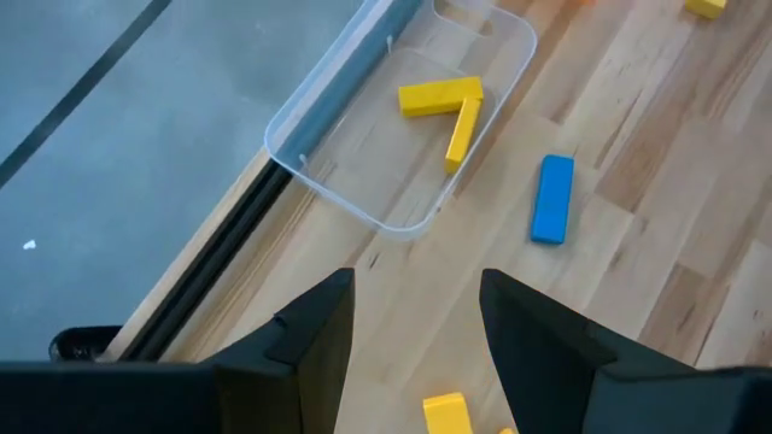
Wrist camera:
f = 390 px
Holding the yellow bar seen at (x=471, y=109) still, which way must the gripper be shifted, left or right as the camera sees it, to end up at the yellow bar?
Right.
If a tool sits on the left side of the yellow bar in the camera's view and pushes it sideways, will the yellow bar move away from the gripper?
Yes.
